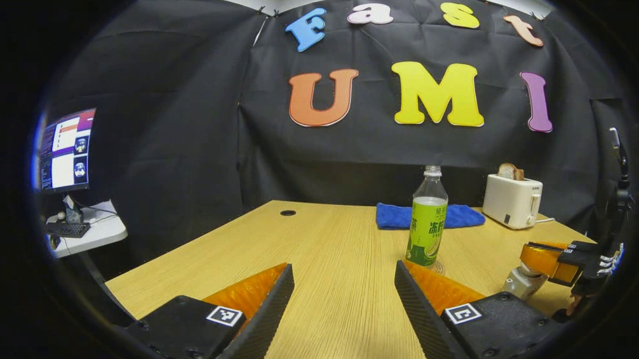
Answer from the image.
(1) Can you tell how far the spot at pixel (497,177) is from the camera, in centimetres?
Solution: About 43.9cm
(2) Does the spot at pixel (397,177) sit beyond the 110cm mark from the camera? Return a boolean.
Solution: False
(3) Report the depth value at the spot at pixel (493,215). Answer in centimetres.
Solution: About 44.2cm
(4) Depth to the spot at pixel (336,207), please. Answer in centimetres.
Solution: About 70.4cm
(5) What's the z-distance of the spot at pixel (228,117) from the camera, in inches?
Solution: About 30.8in
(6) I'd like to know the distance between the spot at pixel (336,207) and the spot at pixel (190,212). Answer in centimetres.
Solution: About 57.9cm
